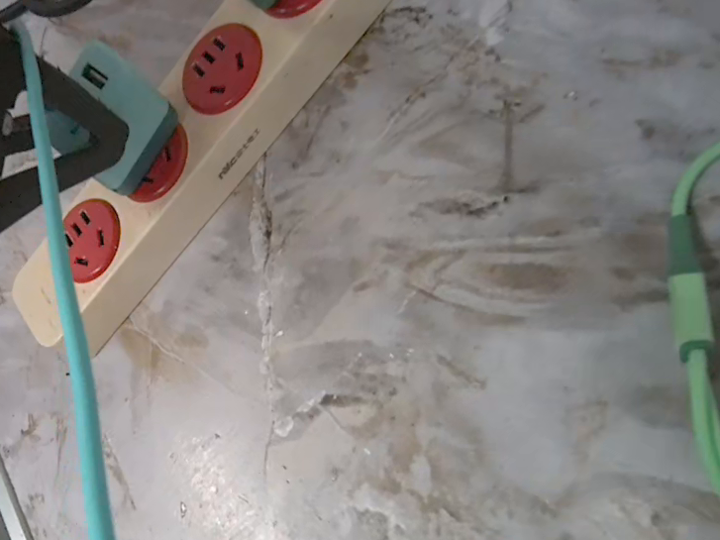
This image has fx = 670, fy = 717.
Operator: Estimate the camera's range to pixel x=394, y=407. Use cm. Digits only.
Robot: 25.3
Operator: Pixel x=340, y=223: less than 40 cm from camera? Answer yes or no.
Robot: yes
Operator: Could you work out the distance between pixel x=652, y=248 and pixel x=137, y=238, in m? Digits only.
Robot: 0.181
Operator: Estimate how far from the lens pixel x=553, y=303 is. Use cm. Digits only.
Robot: 24.9
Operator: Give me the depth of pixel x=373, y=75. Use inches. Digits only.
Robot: 11.5
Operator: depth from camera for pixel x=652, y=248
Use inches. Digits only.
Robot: 9.7
